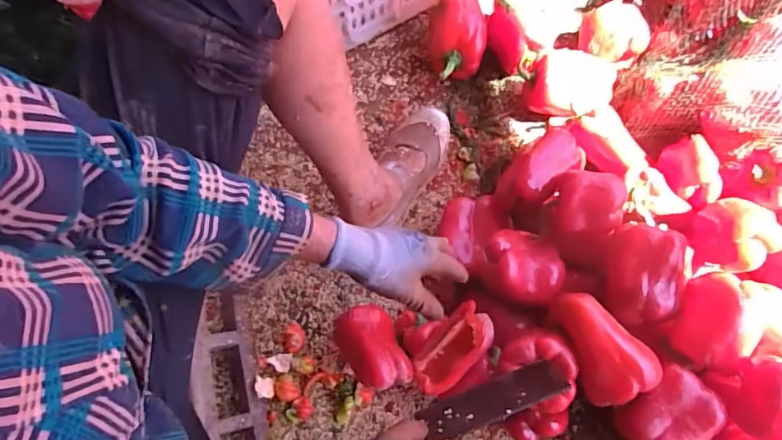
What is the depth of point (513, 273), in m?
0.595
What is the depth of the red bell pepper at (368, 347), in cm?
61.5
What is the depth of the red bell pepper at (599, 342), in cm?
53.4
